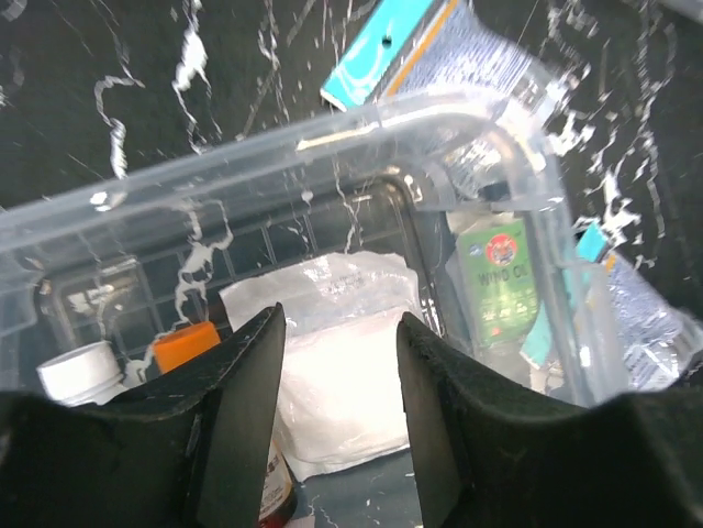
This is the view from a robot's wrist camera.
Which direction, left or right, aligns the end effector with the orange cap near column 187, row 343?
Left!
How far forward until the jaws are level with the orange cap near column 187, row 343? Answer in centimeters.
Estimated 1.3 centimeters.
